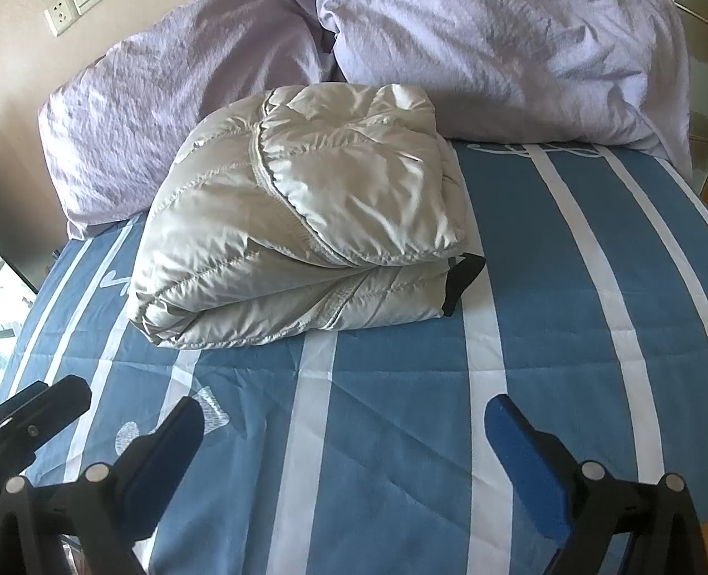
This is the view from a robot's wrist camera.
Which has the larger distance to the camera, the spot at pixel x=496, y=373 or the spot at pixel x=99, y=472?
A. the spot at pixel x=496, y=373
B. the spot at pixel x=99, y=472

A

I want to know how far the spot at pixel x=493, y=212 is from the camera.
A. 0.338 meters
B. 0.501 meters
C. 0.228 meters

A

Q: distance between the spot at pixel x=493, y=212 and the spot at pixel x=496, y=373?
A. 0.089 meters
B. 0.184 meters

B

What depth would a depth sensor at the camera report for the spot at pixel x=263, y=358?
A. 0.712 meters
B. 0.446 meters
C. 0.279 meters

C

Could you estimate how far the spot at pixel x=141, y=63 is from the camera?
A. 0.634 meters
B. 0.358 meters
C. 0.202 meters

B

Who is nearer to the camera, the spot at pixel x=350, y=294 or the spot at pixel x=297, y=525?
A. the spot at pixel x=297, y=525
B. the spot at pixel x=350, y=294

A

